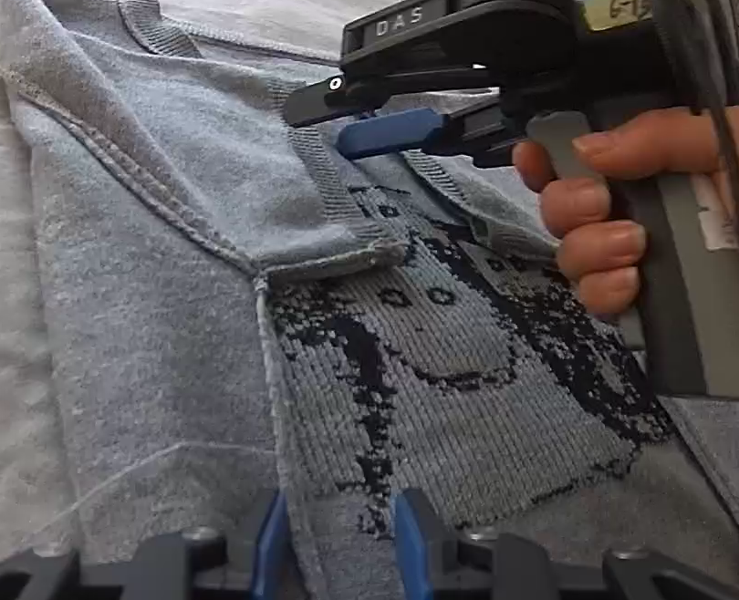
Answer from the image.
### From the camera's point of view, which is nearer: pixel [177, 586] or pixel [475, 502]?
pixel [177, 586]

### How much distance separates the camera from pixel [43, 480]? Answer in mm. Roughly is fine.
140

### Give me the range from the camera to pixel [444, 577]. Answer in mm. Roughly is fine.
100

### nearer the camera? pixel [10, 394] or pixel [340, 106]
pixel [10, 394]

